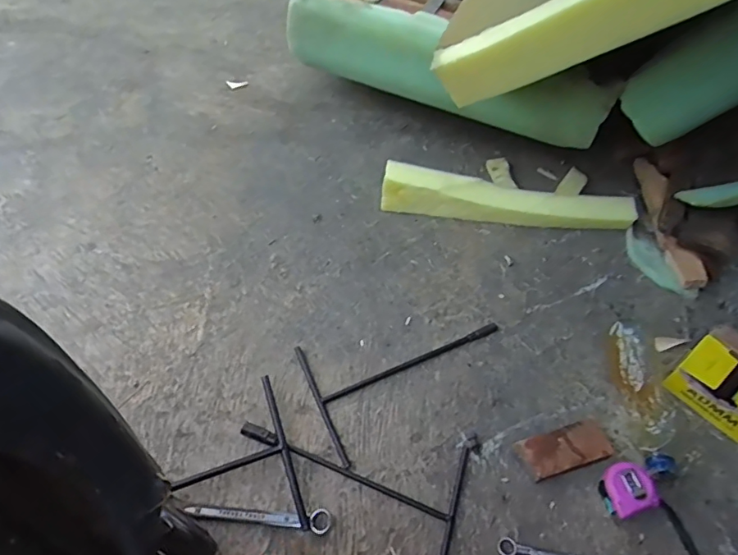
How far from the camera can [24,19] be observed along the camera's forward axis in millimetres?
1209

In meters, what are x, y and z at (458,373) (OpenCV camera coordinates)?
(0.126, 0.135, 0.726)

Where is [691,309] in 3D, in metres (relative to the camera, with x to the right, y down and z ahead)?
(0.502, 0.049, 0.806)

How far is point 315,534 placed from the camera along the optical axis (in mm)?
600

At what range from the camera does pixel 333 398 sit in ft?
2.285

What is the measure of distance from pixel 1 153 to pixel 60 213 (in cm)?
20.2

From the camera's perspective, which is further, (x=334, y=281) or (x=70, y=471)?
(x=334, y=281)

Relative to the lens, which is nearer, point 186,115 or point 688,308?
point 688,308

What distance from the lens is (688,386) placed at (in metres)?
0.686

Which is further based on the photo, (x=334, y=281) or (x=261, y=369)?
(x=334, y=281)

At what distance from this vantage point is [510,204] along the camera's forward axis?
0.860m

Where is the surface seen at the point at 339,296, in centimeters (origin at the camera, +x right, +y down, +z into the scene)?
(-4.5, 3.0, 79.6)

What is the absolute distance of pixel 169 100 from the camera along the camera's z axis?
1033 mm

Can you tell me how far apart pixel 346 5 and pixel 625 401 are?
74.3 centimetres

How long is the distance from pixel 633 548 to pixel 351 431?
35.8 cm

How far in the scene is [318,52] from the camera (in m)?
0.927

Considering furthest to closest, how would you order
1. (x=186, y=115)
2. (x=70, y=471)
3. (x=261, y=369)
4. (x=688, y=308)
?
(x=186, y=115), (x=688, y=308), (x=261, y=369), (x=70, y=471)

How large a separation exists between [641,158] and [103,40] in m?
1.162

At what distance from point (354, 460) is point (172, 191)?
0.557m

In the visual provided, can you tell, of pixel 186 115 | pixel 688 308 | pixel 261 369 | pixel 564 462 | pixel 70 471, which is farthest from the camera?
pixel 186 115

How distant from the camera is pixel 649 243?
870mm

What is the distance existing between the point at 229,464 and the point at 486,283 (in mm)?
455

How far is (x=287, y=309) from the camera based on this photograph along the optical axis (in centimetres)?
77.8
